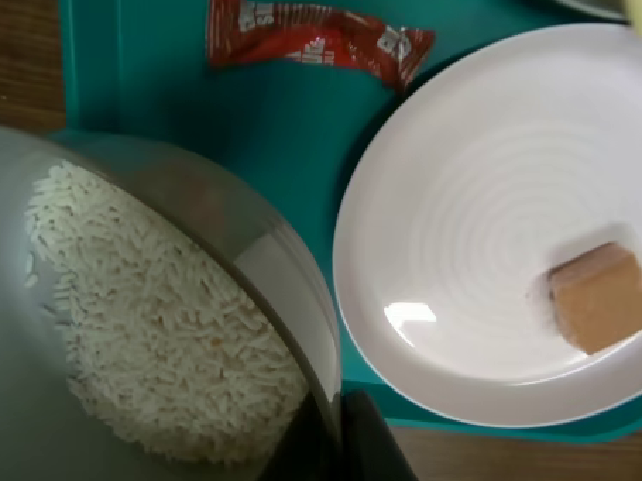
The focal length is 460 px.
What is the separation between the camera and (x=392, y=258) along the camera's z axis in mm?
216

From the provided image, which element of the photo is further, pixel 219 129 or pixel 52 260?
pixel 219 129

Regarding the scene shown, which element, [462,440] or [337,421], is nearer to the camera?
[337,421]

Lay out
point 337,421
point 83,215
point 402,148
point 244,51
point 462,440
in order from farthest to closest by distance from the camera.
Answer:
1. point 462,440
2. point 402,148
3. point 244,51
4. point 83,215
5. point 337,421

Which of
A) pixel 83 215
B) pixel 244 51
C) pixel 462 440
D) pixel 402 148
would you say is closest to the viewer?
pixel 83 215

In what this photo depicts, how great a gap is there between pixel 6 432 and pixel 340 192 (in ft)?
0.477

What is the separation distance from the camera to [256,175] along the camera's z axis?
0.681ft

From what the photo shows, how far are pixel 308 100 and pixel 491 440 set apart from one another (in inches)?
8.51

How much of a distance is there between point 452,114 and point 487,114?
0.015 m

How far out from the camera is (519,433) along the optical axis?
237mm

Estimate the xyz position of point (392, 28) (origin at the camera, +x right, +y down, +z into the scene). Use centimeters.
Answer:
(2.7, -8.0, 17.2)

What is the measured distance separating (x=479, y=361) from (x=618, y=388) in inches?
2.71

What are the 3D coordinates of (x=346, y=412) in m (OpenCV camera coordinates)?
(0.005, 0.031, 0.081)

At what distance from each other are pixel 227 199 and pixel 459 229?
14.5 cm

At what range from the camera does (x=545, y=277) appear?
216 mm

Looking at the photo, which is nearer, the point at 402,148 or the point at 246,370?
the point at 246,370

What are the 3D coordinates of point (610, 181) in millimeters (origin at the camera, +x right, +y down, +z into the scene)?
(129, -26, 198)

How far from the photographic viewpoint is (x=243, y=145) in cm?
20.3

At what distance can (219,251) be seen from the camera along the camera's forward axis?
0.236 feet

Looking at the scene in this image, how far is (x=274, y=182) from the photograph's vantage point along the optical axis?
208 mm

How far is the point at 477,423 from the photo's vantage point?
0.744 ft

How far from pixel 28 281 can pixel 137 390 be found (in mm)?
40

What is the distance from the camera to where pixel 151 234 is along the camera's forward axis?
0.355 ft
